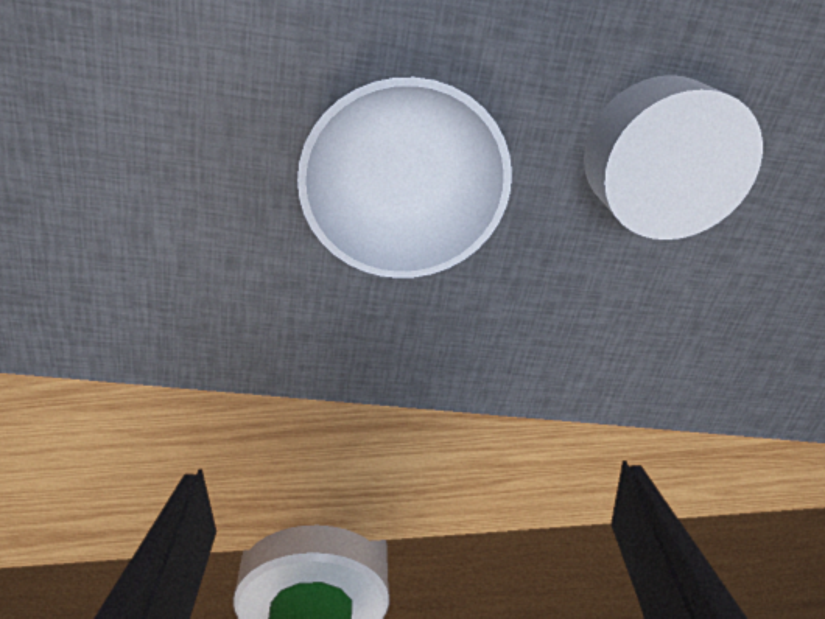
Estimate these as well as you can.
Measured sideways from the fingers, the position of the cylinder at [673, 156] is 4.0 in to the right.
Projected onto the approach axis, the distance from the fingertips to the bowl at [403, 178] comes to 6.2 in.
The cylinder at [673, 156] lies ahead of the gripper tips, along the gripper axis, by 5.6 in.
